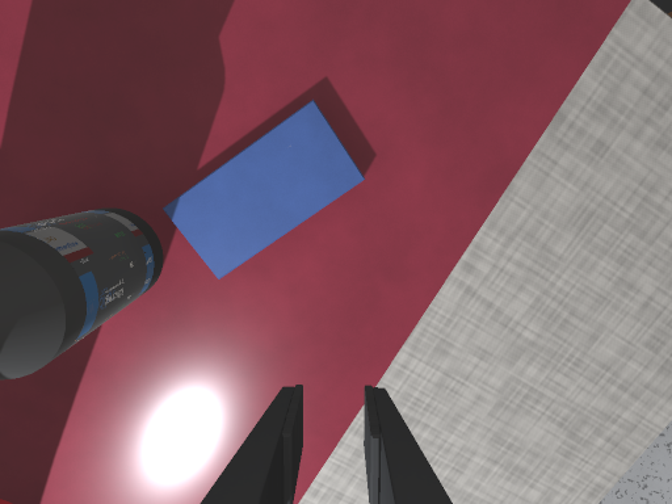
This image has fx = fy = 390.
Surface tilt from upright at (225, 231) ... 90 deg
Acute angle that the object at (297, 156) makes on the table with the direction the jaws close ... 34 deg
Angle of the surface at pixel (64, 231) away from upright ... 0 deg
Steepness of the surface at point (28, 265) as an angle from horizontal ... 59 deg
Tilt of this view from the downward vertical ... 13 deg
